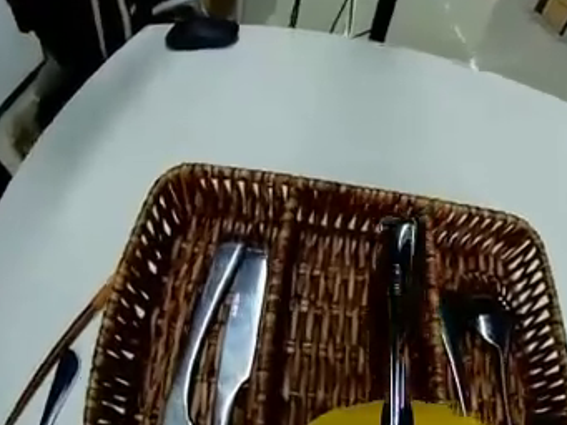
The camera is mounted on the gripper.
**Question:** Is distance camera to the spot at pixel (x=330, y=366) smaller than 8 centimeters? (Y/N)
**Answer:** N.

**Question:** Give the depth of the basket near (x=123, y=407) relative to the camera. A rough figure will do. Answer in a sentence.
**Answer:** The range from the camera to the basket near (x=123, y=407) is 16 centimeters.

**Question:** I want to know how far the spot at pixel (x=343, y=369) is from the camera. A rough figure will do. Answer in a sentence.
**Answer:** The distance from the camera to the spot at pixel (x=343, y=369) is 19 centimeters.

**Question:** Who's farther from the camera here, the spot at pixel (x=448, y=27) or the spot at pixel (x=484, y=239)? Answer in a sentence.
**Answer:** When the spot at pixel (x=448, y=27) and the spot at pixel (x=484, y=239) are compared by camera distance, the farther is the spot at pixel (x=448, y=27).

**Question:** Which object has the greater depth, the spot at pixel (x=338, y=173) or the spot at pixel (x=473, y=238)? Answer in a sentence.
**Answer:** Comparing the spot at pixel (x=338, y=173) with the spot at pixel (x=473, y=238), the object at greater depth is the spot at pixel (x=338, y=173).

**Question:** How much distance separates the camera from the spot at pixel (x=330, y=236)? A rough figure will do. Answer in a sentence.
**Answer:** The spot at pixel (x=330, y=236) appears at a camera distance of 24 centimeters.

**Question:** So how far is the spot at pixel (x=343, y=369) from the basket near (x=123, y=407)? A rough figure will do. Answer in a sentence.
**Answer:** The basket near (x=123, y=407) lies at a distance from the spot at pixel (x=343, y=369) of about 13 centimeters.

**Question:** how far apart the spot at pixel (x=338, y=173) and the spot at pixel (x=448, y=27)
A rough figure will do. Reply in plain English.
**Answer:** Straight-line distance, the spot at pixel (x=338, y=173) to the spot at pixel (x=448, y=27): 316 centimeters.

